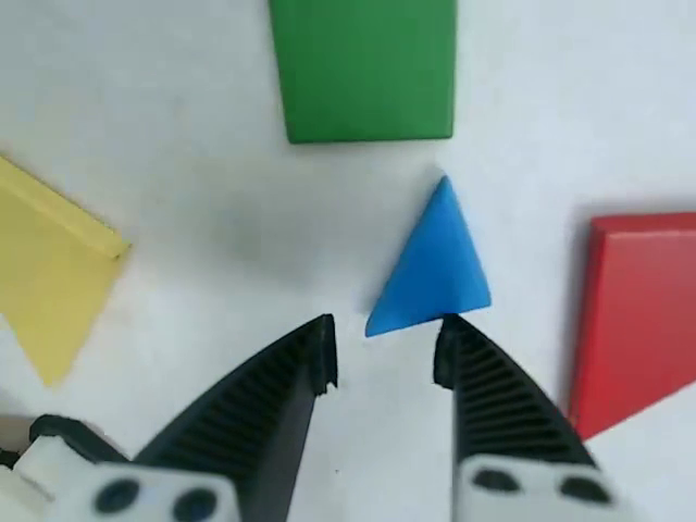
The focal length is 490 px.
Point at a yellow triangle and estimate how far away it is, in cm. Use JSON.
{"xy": [61, 258], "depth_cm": 13.9}
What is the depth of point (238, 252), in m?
0.132
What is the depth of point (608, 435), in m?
0.143
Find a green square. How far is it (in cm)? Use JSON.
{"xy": [365, 65], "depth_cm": 10.2}
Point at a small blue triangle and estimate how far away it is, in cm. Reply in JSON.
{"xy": [438, 277], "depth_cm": 12.5}
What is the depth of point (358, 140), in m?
0.109
